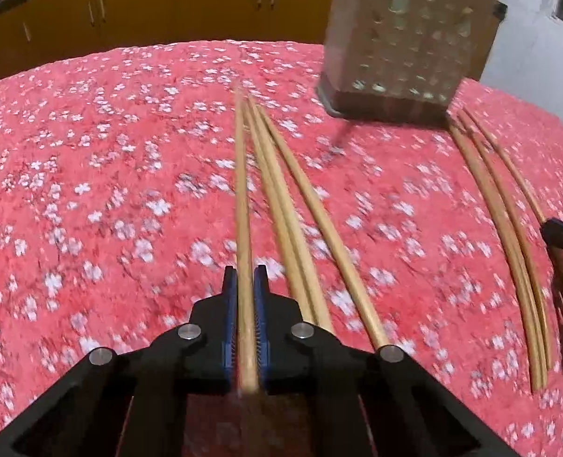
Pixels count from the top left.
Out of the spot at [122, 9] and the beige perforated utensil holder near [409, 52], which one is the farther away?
The spot at [122, 9] is more distant.
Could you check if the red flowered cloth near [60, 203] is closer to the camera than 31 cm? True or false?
true
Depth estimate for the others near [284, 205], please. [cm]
Depth: 15.1 cm.
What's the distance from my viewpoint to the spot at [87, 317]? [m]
The depth is 0.105 m.
